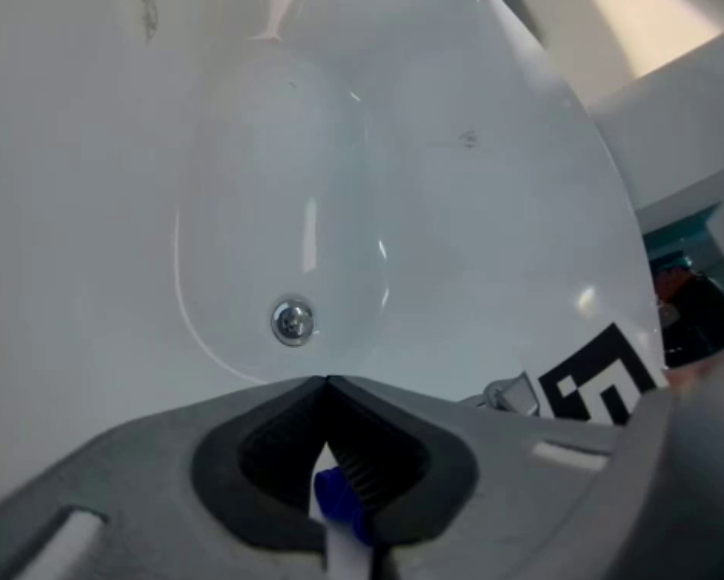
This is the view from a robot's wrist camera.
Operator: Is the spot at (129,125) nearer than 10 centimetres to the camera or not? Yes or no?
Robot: no
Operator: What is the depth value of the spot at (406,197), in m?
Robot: 0.436 metres
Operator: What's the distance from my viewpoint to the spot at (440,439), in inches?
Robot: 2.4 inches
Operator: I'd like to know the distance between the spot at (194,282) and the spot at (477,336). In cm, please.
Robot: 44.9 centimetres
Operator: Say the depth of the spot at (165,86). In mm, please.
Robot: 232 millimetres
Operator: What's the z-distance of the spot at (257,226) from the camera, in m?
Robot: 0.331 metres
